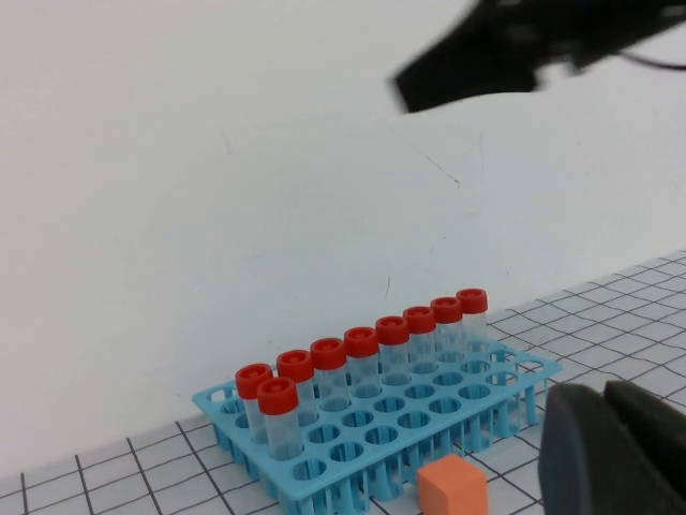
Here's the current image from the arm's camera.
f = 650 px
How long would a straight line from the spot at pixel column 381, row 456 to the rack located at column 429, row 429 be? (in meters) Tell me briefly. 0.049 metres
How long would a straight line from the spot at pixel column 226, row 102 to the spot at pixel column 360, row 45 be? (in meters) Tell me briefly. 0.166 metres
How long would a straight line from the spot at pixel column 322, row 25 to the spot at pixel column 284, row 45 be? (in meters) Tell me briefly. 0.049 metres
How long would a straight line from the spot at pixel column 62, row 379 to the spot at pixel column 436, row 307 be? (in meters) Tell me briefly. 0.359 metres
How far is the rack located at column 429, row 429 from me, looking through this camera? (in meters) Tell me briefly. Depth: 0.509 metres.
